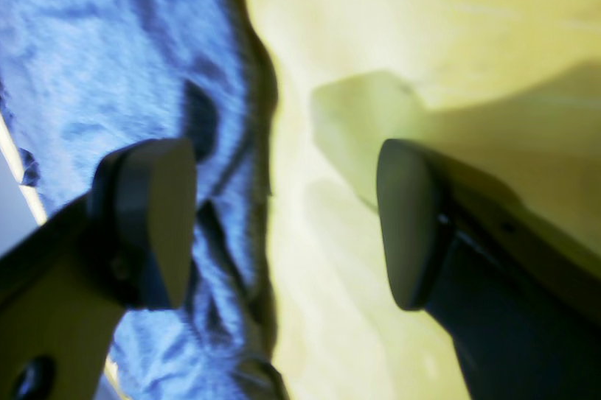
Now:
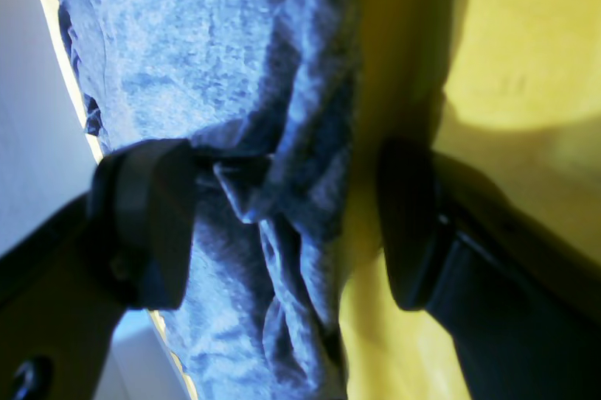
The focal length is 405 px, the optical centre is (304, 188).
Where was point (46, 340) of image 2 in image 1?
on the gripper
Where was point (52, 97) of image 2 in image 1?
out of view
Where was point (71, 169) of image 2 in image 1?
[8, 226]
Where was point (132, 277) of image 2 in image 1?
on the gripper
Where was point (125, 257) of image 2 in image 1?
on the gripper
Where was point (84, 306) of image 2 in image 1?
on the gripper
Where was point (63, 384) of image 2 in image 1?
on the gripper
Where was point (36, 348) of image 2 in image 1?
on the gripper
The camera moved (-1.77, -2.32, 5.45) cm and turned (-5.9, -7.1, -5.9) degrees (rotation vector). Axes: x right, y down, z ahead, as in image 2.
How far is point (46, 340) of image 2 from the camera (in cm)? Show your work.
Match in image 1: it moves with the camera, so can't triangulate
Estimated depth ≈ 7.0 cm
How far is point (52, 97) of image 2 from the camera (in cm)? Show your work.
Match in image 1: out of view, so can't triangulate
Estimated depth ≈ 61.1 cm
